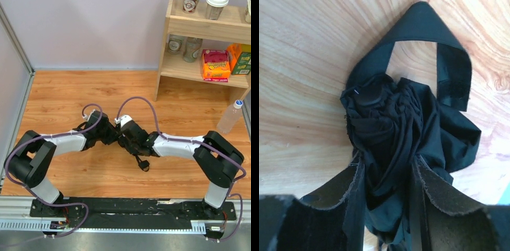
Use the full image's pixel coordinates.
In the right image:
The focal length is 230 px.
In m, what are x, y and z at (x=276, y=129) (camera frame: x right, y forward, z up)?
(-0.058, 0.122, -0.002)

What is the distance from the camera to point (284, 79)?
4.50 inches

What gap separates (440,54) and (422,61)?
0.068 feet

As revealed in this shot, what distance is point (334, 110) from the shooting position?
0.464 ft

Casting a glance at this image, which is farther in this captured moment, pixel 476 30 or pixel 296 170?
pixel 476 30

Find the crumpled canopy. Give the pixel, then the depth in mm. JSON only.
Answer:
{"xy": [395, 120], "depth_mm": 131}

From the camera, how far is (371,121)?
0.13m

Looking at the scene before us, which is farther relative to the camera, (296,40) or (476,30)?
(476,30)

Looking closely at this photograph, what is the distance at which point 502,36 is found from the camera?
0.789ft

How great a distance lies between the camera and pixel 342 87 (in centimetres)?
13.8

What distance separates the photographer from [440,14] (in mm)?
165

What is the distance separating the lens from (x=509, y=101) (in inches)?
13.44

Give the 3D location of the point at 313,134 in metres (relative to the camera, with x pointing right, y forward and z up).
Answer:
(-0.043, 0.139, -0.005)

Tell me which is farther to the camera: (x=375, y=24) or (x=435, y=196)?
(x=375, y=24)

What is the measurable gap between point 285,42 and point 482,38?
184 millimetres

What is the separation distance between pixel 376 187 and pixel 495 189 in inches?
20.64

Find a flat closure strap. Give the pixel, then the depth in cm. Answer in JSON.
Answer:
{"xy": [450, 63], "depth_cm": 18.8}

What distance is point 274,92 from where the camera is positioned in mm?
114

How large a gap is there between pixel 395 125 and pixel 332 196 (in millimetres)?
63
